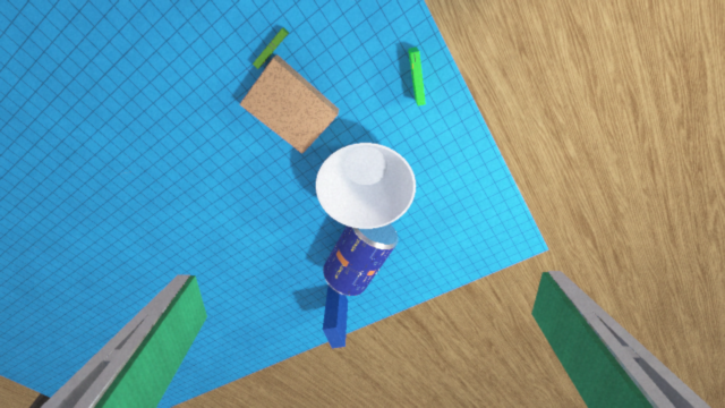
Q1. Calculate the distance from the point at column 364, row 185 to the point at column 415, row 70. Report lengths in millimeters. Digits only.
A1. 168

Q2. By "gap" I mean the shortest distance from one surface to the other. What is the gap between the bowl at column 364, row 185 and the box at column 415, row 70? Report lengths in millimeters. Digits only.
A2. 57

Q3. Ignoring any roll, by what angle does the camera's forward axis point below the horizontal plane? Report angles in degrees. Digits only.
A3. 56

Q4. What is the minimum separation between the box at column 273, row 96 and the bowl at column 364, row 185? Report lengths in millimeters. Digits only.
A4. 32

